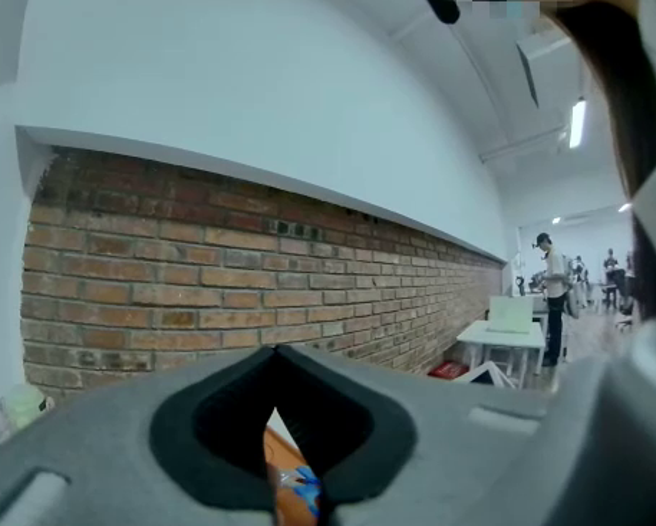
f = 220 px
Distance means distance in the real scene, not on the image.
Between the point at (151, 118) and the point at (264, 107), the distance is 0.31 m.
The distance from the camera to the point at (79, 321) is 0.30 m.
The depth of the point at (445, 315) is 1.64 m.
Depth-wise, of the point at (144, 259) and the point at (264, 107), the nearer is the point at (144, 259).
